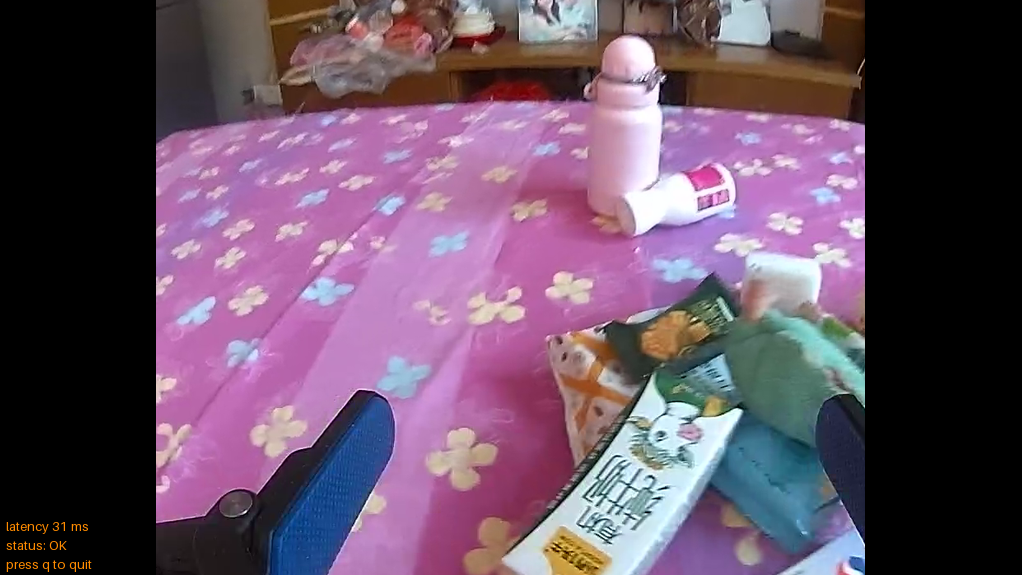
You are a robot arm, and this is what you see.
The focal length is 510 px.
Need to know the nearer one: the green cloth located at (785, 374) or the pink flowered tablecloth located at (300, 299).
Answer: The nearer one is the green cloth.
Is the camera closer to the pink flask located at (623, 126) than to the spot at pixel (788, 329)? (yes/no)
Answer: no
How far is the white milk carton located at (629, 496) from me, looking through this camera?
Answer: Somewhere near 19.7cm.
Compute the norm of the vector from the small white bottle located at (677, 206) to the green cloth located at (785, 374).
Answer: 25.2cm or so.
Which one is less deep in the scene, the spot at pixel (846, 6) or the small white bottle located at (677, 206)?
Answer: I'd say the small white bottle located at (677, 206).
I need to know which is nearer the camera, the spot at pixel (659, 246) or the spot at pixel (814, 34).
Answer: Looks like the spot at pixel (659, 246).
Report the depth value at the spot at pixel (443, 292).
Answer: 40.6cm from the camera.
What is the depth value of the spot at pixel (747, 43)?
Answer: About 142.9cm from the camera.
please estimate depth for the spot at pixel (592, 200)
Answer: Around 48.5cm.
